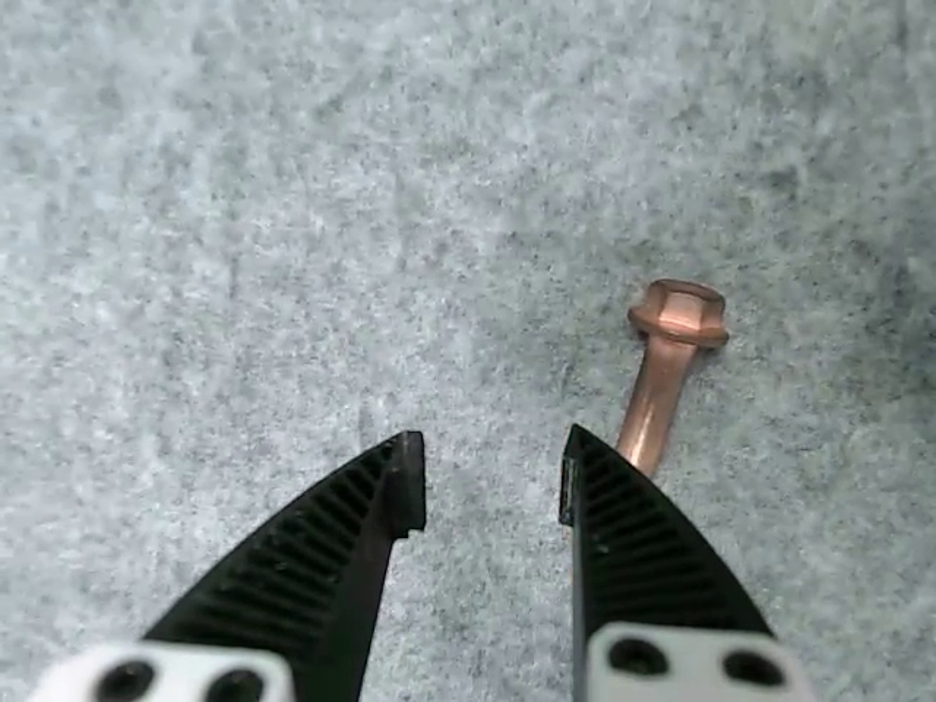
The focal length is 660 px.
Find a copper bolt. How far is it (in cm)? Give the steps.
Location: (680, 313)
Endpoints: (620, 430), (700, 285)
Span in pixels = √((700 - 620)² + (430 - 285)²) = 166 px
Actual span ≈ 3.6 cm
Distance = focal length · actual span / span in pixels = 660 · 3.6 / 166 = 14.3 cm
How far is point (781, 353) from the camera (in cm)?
14.7
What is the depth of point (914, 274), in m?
0.142
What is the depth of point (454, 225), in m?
0.141
